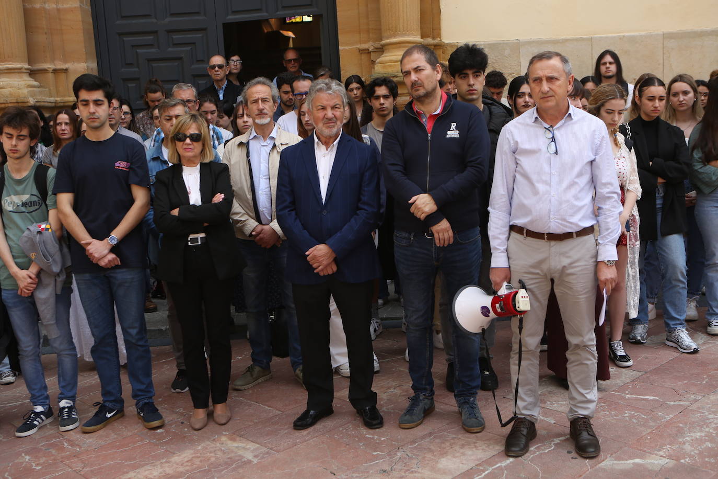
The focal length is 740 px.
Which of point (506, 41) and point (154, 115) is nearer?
point (154, 115)

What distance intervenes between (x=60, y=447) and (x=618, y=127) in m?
4.50

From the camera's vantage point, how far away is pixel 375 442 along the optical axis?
14.1 ft

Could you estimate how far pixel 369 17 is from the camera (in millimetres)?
9258

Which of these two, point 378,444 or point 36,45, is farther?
point 36,45

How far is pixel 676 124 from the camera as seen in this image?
6.67 meters

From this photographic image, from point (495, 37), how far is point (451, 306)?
5.48 meters

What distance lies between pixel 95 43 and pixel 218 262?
21.7ft

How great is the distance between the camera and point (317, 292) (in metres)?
4.56

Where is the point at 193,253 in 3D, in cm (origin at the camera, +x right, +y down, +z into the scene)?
(-104, 9, 464)

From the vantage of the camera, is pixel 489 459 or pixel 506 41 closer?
pixel 489 459

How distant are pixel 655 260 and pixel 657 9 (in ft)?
12.2

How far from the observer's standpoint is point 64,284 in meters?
4.93

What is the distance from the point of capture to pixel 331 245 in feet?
14.4

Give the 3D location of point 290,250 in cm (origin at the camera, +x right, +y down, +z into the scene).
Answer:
(-42, 7, 461)

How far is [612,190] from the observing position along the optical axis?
396cm

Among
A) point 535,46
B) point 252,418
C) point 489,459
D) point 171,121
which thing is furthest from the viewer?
point 535,46

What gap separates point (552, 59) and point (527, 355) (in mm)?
1640

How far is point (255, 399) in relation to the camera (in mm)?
5180

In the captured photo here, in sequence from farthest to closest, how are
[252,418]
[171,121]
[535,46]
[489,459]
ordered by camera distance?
[535,46] → [171,121] → [252,418] → [489,459]

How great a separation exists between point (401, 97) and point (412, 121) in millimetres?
4302

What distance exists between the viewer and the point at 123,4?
9.92 m

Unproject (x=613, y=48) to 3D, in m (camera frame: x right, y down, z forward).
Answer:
(2.96, -2.22, 8.61)
